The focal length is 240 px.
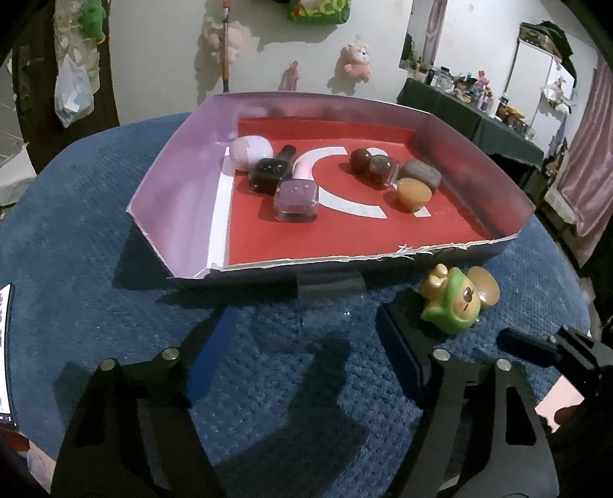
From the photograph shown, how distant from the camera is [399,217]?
0.684ft

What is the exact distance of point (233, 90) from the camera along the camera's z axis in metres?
1.082

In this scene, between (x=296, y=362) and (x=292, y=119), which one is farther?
(x=292, y=119)

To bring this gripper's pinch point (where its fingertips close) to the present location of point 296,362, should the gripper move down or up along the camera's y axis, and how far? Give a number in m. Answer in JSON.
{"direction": "down", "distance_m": 0.031}

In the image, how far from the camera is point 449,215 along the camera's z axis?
0.719 feet

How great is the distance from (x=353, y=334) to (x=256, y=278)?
6.7 centimetres

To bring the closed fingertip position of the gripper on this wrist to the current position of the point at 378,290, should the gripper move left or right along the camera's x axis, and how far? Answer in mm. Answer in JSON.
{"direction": "right", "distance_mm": 52}

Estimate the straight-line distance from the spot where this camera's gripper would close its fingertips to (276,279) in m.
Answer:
0.023

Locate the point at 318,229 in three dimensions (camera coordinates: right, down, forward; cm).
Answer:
(1.1, -1.2, 18.6)

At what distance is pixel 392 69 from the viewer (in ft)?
3.779

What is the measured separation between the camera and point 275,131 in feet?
0.904

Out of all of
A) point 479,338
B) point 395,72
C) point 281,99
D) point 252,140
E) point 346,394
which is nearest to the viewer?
point 346,394

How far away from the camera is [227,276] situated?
117mm

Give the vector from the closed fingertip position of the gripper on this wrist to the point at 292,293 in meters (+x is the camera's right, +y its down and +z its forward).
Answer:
(-0.007, -0.004, 0.018)

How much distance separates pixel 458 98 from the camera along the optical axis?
3.565 ft

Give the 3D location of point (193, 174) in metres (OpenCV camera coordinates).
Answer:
(-0.102, -0.064, 0.194)

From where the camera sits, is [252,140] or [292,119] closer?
[252,140]

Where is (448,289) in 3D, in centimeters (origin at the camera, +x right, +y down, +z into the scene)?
(8.8, 2.7, 12.3)

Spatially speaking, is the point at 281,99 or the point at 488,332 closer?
the point at 488,332

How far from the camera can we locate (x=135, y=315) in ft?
0.400

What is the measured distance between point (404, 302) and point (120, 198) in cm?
28.5

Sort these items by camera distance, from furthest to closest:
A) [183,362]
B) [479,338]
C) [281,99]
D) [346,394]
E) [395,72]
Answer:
[395,72] > [281,99] > [479,338] > [346,394] > [183,362]

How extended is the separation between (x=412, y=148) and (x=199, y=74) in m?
1.246

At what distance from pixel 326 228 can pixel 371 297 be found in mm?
66

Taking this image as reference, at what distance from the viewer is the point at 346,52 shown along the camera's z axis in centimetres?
101.0

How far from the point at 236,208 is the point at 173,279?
92 mm

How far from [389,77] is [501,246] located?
155.5 centimetres
